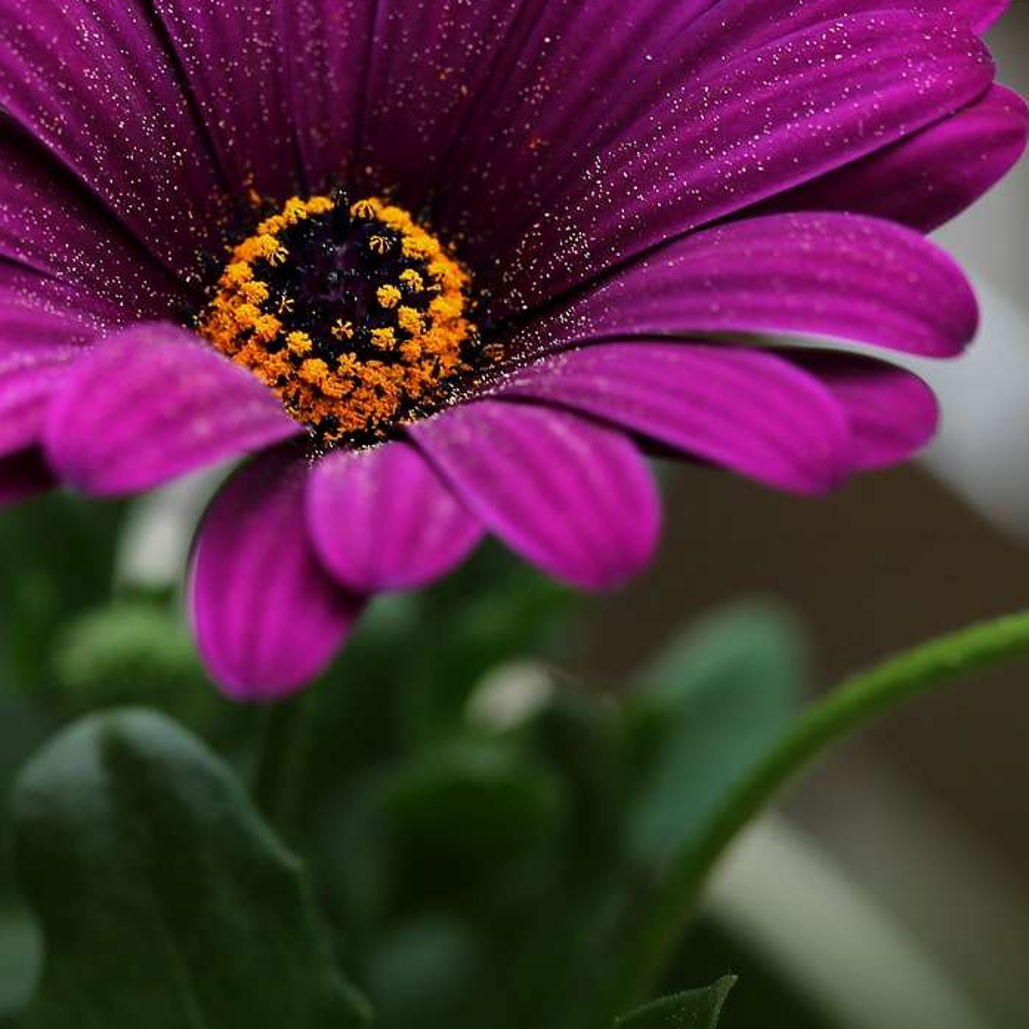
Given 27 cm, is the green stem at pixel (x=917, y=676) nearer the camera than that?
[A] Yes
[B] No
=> A
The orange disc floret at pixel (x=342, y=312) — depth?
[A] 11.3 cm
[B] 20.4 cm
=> A
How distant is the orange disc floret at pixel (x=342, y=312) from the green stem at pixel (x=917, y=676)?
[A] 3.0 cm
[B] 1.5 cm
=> A
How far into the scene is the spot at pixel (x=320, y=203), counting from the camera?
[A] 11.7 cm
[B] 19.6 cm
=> A
